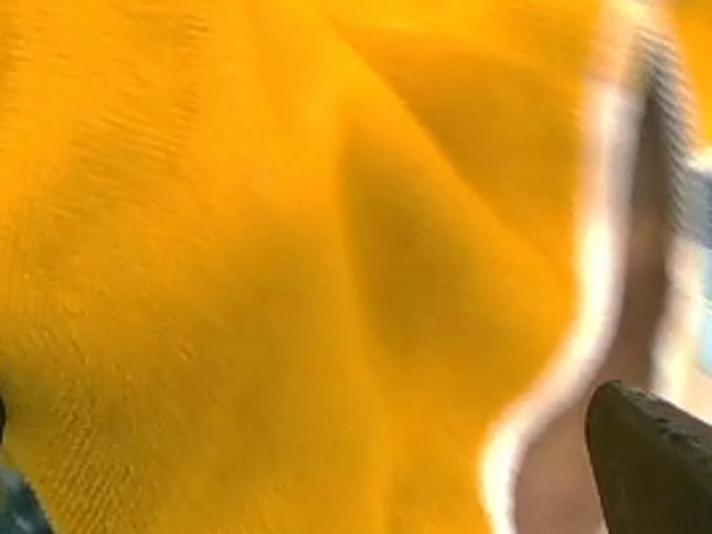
Out of the spot at (657, 471) and the spot at (99, 378), closest to the camera is the spot at (657, 471).
Out of the spot at (136, 410) and the spot at (646, 418), closest to the camera is the spot at (646, 418).
Out of the spot at (710, 367) and the spot at (588, 235), closest to the camera is the spot at (588, 235).
The actual distance between the spot at (99, 378) and the spot at (62, 176) is close to 3.0 centimetres.
The estimated depth of the spot at (62, 176) from the camera is 14.6 centimetres.
As the crow flies, the spot at (646, 418) to the spot at (136, 410) is 7.4 centimetres.
